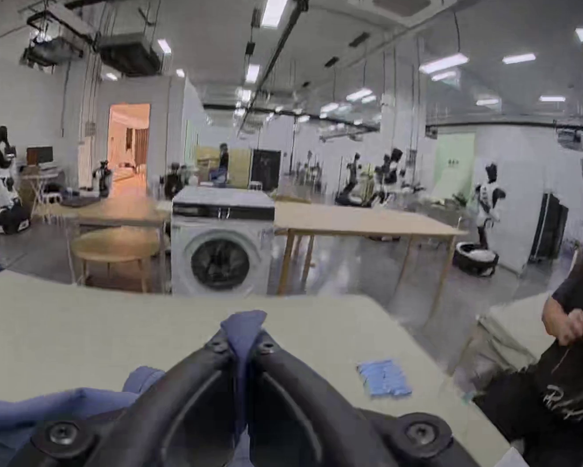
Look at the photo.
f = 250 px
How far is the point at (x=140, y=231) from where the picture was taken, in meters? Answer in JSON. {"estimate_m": 1.877}
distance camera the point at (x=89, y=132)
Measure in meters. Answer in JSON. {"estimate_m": 4.294}
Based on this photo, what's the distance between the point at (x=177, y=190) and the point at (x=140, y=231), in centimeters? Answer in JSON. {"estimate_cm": 75.6}
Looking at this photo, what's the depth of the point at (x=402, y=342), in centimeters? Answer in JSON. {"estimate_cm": 78.7}
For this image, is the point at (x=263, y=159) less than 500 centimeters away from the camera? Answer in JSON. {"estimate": false}
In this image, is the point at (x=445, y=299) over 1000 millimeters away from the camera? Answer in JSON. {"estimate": true}
